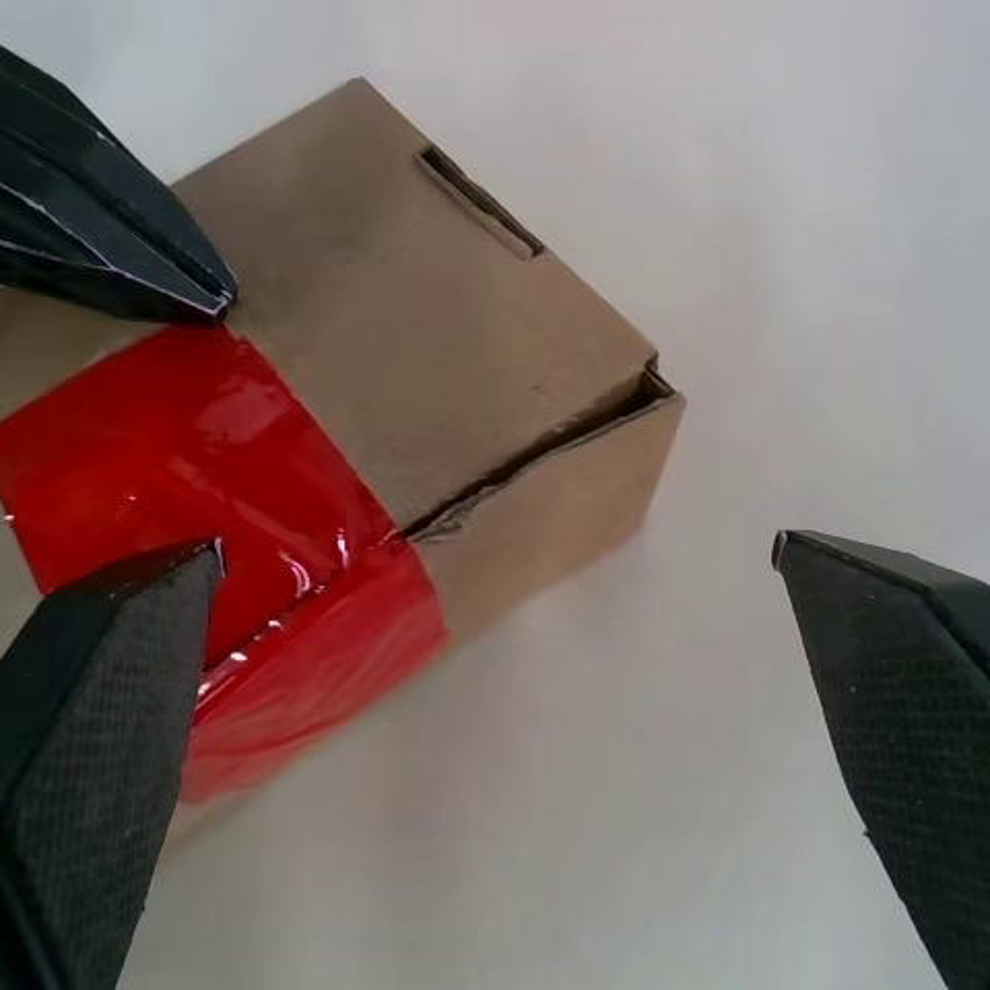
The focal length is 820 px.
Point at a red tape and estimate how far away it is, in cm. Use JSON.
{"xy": [178, 438], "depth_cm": 12.4}
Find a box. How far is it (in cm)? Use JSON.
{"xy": [489, 397], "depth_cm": 12.0}
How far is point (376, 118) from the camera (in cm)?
14.9
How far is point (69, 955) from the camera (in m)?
0.06
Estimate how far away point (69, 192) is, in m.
0.12
